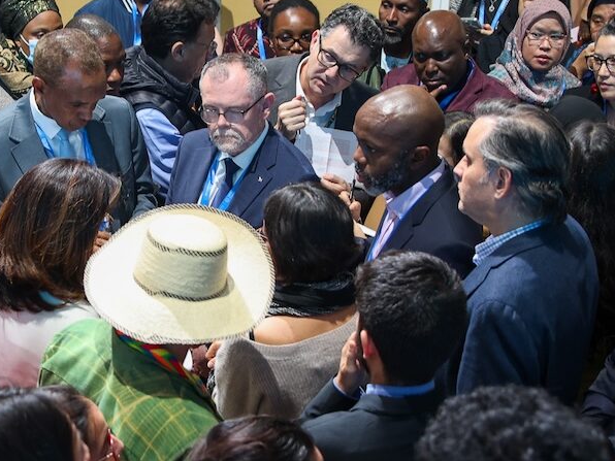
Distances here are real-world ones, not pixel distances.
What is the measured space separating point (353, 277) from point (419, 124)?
988mm

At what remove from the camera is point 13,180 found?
3.52 metres

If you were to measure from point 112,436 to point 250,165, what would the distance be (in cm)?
168

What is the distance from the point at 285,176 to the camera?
359 centimetres

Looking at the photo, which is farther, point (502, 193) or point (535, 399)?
point (502, 193)

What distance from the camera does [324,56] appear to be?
4064 millimetres

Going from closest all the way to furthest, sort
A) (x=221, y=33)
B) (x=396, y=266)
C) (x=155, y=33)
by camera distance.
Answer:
1. (x=396, y=266)
2. (x=155, y=33)
3. (x=221, y=33)

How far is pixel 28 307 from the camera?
8.03 ft

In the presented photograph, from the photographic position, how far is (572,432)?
5.19 ft

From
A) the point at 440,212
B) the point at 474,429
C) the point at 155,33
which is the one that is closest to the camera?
the point at 474,429

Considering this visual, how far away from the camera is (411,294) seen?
213 centimetres

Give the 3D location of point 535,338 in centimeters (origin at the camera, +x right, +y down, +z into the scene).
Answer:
(57, 27, 271)

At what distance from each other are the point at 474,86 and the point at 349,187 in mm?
837

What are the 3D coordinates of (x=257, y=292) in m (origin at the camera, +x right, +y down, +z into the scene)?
(-0.12, 0.14, 2.44)

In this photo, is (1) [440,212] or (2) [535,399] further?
(1) [440,212]

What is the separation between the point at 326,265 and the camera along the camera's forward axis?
8.51 feet

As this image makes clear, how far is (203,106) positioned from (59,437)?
2.03 m

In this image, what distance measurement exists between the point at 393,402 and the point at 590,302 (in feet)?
3.14

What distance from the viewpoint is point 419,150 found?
11.5 feet

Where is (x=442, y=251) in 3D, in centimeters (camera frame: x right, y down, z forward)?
(40, 6, 317)

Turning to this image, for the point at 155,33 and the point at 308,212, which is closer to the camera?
the point at 308,212

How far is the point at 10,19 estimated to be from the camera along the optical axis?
4545 mm

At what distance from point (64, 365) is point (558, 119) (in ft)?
8.21
